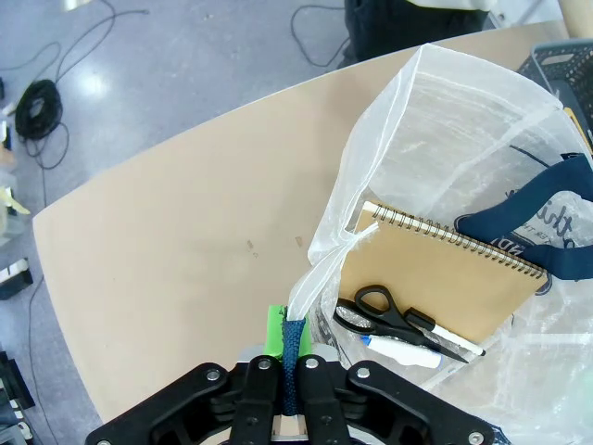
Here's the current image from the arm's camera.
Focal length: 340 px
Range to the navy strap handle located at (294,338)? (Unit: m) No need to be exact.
About 0.12 metres
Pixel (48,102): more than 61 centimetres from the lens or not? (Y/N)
Y
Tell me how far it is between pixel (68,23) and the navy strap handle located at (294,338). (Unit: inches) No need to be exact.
About 91 inches
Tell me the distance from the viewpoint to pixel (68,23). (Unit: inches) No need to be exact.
About 57 inches
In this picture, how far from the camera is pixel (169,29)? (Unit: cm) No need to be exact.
About 140 centimetres
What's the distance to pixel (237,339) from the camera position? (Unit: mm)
About 383 millimetres
